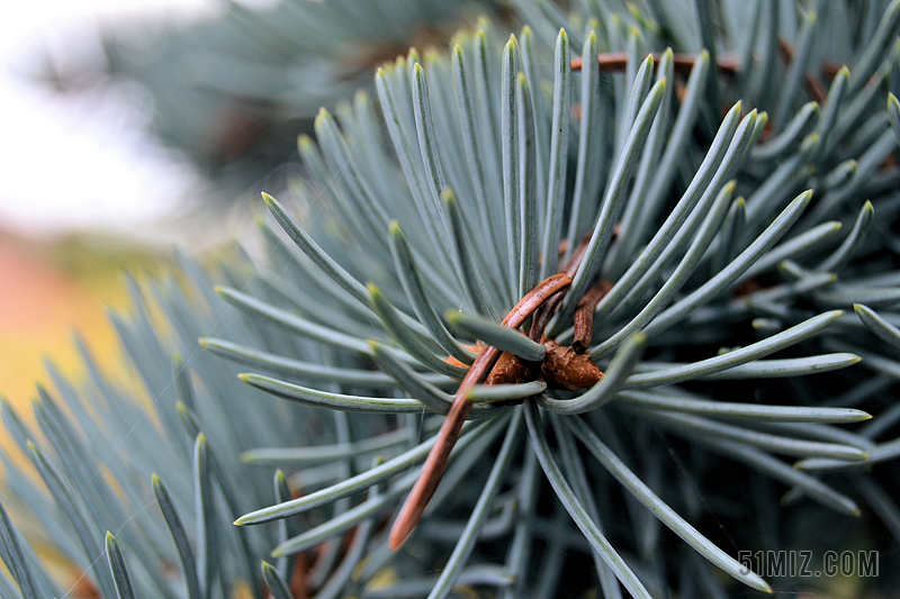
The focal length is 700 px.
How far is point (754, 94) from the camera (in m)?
0.079
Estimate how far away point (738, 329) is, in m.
0.079
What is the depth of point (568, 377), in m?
0.060
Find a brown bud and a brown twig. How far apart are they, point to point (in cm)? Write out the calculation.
Brown bud: pixel (568, 369), depth ≈ 6.0 cm
Brown twig: pixel (461, 414), depth ≈ 5.2 cm
Gap in the image plane ≈ 1.0 cm
Depth gap = 6.0 - 5.2 = 0.8 cm
Straight-line distance = √(gap in the image plane² + depth gap²) = √(1.0² + 0.8²) = 1.3 cm
